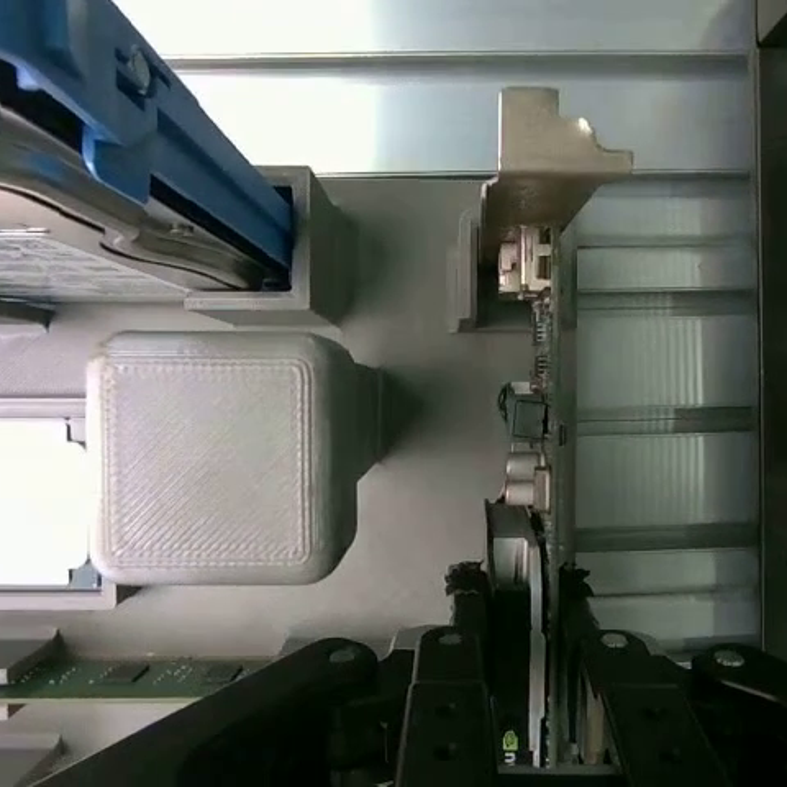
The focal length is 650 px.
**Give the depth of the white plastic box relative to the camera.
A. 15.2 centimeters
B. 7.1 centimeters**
B

